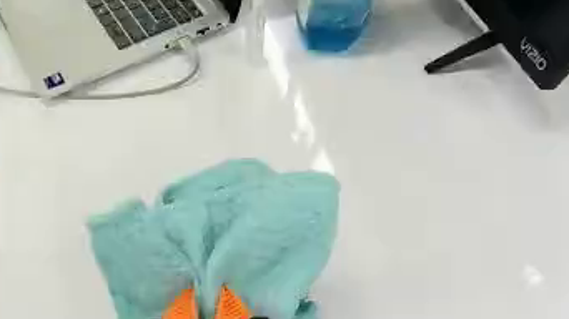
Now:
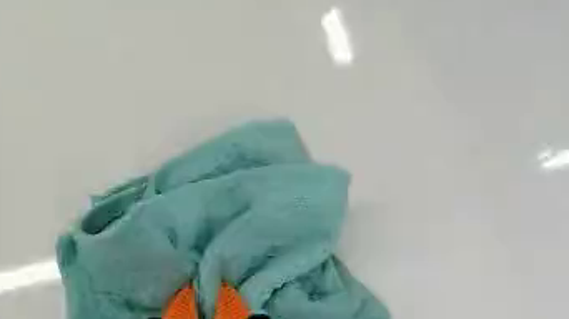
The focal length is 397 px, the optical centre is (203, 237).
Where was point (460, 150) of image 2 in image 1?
[407, 304]
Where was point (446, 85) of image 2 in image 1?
[392, 253]
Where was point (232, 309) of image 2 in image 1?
moved
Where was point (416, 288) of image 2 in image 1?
out of view
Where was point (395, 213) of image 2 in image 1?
out of view
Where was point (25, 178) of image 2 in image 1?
out of view
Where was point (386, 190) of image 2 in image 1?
out of view
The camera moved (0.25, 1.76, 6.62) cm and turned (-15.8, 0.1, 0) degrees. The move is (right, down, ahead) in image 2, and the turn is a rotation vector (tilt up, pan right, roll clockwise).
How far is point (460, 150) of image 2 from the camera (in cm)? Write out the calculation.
In image 1: (407, 304)
Lens distortion: small
Corrected for the turn = (407, 304) rotated by (15.8, -0.1, 0) degrees = (404, 194)
Parallax in x = 404 - 460 = -56 px
Pixels from centre = 404 - 203 = 201 px
Depth = (focal length * move right - pixels from centre * move ahead) / parallax = (397 * 0.25 - 201 * 6.62) / (-56) = (99.25 - 1330.62) / (-56) = -1231.37 / (-56) = 22.0 cm
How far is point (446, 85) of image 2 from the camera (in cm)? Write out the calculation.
In image 1: (392, 253)
Lens distortion: small
Corrected for the turn = (392, 253) rotated by (15.8, -0.1, 0) degrees = (396, 142)
Parallax in y = 142 - 85 = 57 px
Pixels from centre = 142 - 237 = -95 px
Depth = (focal length * move down - pixels from centre * move ahead) / parallax = (397 * 1.76 - (-95) * 6.62) / 57 = (698.72 - (-628.9)) / 57 = 1327.62 / 57 = 23.3 cm
